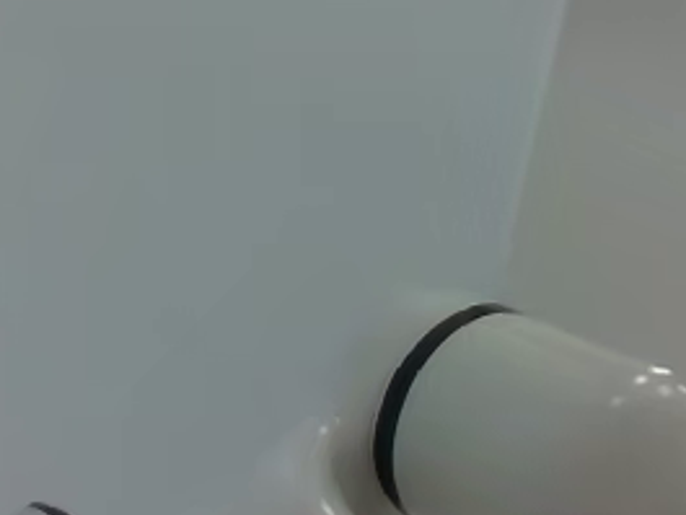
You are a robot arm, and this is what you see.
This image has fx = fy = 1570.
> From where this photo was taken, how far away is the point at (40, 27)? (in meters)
0.939 m
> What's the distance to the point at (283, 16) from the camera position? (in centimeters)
94.8 cm
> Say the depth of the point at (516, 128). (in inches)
37.0 in
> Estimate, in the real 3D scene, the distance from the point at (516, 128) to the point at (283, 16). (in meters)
0.155 m
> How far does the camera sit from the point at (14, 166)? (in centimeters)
92.1 cm
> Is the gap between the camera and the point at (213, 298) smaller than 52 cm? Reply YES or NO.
NO
